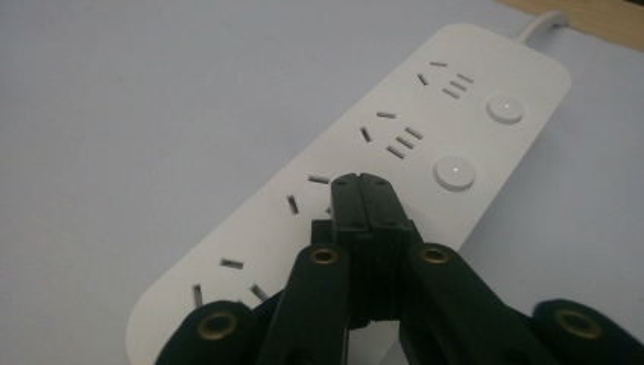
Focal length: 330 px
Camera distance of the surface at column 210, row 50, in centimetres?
21.4 centimeters

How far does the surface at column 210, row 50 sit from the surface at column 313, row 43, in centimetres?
6.7 centimeters

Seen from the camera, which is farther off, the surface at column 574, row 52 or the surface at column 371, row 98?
The surface at column 574, row 52

